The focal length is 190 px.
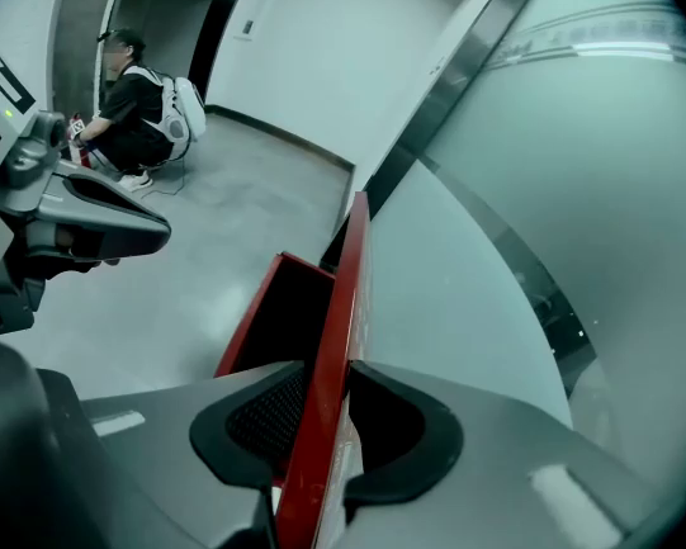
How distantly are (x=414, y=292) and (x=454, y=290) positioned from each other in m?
0.108

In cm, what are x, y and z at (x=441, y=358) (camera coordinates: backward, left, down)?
(-27.2, -15.5, 13.0)

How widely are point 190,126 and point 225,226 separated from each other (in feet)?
2.249

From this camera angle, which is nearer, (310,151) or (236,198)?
(236,198)

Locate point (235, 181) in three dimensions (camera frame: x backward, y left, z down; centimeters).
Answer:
(-126.1, 83.2, -72.5)

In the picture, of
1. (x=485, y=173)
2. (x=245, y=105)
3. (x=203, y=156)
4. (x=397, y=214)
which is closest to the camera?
(x=485, y=173)

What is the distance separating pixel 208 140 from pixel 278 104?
1249 millimetres

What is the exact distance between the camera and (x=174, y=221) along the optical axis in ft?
2.608

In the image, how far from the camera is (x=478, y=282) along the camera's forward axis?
0.272 m

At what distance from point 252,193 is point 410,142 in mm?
1139

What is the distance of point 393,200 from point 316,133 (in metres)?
2.354

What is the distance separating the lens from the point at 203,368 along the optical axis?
1.768 feet

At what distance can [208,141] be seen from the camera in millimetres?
1466

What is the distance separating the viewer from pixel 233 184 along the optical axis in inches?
48.45

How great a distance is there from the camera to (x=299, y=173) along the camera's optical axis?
1.888 meters

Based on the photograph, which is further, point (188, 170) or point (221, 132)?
point (221, 132)

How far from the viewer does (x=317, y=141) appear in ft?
7.836

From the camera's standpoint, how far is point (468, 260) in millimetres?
309

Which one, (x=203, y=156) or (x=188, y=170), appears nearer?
(x=188, y=170)

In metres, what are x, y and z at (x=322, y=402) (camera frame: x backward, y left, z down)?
(-0.095, 0.010, 0.071)

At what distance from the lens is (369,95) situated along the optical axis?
189.6cm

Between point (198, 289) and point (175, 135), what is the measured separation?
967 mm

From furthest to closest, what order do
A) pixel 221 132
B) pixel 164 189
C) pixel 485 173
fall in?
1. pixel 221 132
2. pixel 164 189
3. pixel 485 173
